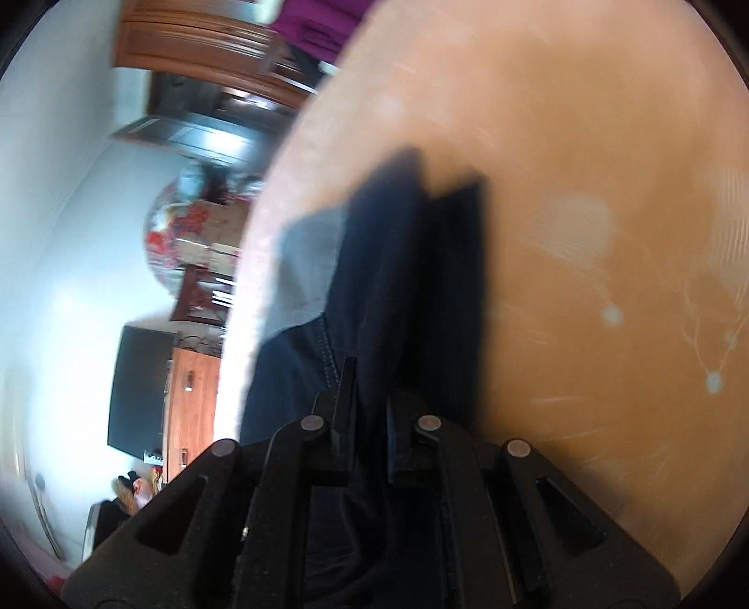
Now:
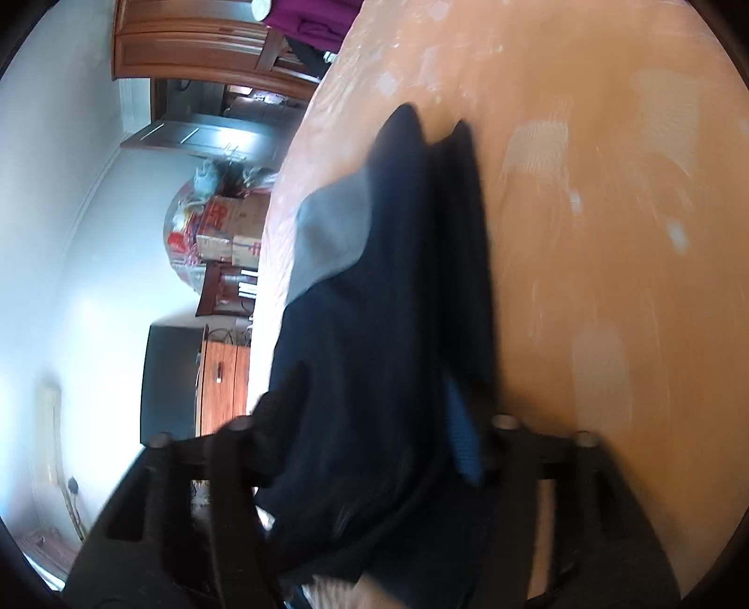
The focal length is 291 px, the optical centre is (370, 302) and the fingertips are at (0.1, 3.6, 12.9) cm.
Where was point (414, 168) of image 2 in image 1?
[401, 219]
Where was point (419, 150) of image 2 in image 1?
[412, 196]
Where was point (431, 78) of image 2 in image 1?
[441, 110]
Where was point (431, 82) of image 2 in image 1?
[441, 114]
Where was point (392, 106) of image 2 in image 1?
[391, 133]
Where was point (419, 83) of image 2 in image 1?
[426, 111]
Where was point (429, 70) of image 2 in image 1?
[438, 99]
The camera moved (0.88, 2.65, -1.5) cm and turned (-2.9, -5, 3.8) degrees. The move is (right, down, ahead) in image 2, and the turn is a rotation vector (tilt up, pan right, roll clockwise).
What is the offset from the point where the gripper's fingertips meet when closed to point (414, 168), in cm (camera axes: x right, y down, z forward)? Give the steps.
In image 1: (401, 219)
Lens distortion: too large to triangulate
Depth ≈ 15.4 cm
Right of the camera ≈ 2.5 cm
Down from the camera ≈ -7.7 cm
From the fingertips = (right, down, depth) − fingertips = (2.5, -7.7, 15.4) − (0.1, 3.6, 12.9) = (2.4, -11.3, 2.5) cm
If I closed now, would that point be between the fingertips? no
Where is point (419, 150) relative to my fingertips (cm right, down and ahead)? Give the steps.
In image 1: (412, 196)
Lens distortion: too large to triangulate
Depth ≈ 15.6 cm
Right of the camera ≈ 2.9 cm
Down from the camera ≈ -9.1 cm
From the fingertips = (right, down, depth) − fingertips = (2.9, -9.1, 15.6) − (0.1, 3.6, 12.9) = (2.8, -12.7, 2.7) cm
If I closed now, would that point be between the fingertips? no
